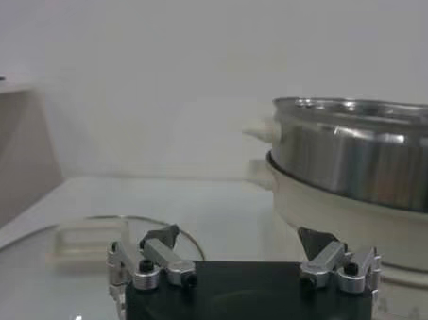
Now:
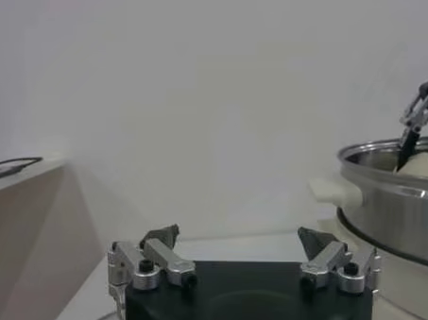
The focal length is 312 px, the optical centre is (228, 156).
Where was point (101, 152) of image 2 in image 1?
[68, 82]
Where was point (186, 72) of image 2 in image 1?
[162, 11]
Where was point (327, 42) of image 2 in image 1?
[305, 2]
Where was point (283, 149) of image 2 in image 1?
[249, 103]
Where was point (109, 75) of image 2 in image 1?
[82, 4]
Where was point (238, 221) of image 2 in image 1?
[197, 167]
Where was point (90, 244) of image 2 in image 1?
[51, 173]
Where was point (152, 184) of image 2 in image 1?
[117, 121]
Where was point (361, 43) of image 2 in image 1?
[337, 8]
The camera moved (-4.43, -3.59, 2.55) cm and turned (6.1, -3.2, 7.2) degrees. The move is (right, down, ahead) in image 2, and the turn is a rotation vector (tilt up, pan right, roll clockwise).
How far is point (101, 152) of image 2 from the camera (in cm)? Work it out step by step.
Same point in image 1: (68, 82)
Lens distortion: small
Corrected for the turn = (68, 82) rotated by (-6.1, 3.2, -7.2) degrees = (86, 136)
Parallax in y = 136 − 152 = -16 px
Pixels from centre = 136 − 156 = -20 px
Depth = (focal length × move down − pixels from centre × move ahead) / parallax = (312 × (-3.59) − (-20) × 2.55) / (-16) = (-1120.08 − (-51)) / (-16) = -1069.08 / (-16) = 66.8 cm
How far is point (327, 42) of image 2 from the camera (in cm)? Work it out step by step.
Same point in image 1: (305, 2)
Lens distortion: small
Corrected for the turn = (305, 2) rotated by (-6.1, 3.2, -7.2) degrees = (302, 31)
Parallax in x = 302 − 327 = -25 px
Pixels from centre = 302 − 228 = 74 px
Depth = (focal length × move right − pixels from centre × move ahead) / parallax = (312 × (-4.43) − 74 × 2.55) / (-25) = (-1382.16 − 188.7) / (-25) = -1570.86 / (-25) = 62.8 cm
